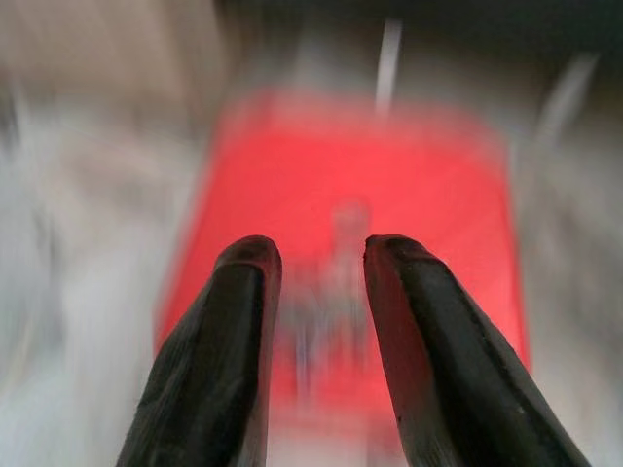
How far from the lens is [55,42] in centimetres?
80.5

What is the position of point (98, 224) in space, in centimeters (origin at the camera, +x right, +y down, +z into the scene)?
(-44.3, -0.9, 81.7)

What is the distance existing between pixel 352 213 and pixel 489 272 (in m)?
0.111

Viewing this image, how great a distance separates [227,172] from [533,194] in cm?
75.0

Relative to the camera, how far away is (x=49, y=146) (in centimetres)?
90.2

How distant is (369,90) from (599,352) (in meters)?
0.737

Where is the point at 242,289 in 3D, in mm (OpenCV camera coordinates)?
(-12, 10, 67)

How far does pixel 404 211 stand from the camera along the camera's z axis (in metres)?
0.314

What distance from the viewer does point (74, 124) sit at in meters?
0.932

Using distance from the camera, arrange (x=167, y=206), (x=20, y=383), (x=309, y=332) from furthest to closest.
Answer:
(x=167, y=206), (x=20, y=383), (x=309, y=332)

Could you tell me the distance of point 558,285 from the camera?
0.779 metres

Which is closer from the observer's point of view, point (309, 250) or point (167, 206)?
point (309, 250)

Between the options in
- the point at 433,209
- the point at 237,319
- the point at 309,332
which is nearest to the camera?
the point at 237,319

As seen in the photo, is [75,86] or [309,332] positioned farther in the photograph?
[75,86]

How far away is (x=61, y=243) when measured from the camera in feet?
2.633

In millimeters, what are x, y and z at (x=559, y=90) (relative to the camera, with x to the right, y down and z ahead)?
(548, -305, 868)

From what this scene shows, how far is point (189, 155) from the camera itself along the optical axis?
2.906ft

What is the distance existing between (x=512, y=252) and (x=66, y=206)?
2.832 feet

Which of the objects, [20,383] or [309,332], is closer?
[309,332]

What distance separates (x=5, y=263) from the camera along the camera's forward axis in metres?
0.787

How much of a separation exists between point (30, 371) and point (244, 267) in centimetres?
81.5

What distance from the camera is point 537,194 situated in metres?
0.845

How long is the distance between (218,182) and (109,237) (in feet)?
1.912
